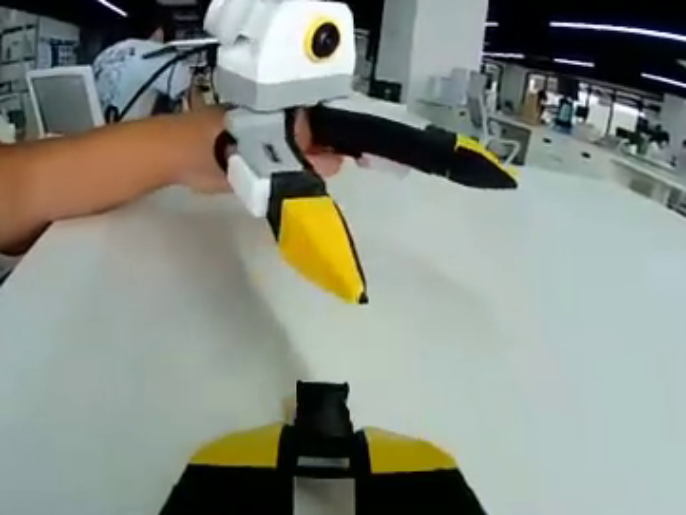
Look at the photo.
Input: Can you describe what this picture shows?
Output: A person's arm reaches over a white table with a white, black and yellow gripper in hand, while the jaws of another black and yellow gripper show at the bottom edge.
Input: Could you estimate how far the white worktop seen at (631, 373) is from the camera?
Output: Depth: 18.8 centimeters.
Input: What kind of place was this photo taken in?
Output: An indoor office or lab space
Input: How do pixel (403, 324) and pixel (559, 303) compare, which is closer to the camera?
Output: Pixel (403, 324) is closer.
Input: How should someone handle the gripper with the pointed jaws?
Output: Hold it by its body and keep fingers clear of the pointed jaw tips.
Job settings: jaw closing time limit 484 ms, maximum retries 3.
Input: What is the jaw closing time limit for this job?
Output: The jaw closing time limit is 484 ms.
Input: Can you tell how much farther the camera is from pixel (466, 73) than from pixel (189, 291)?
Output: Just about 337.4 centimeters.
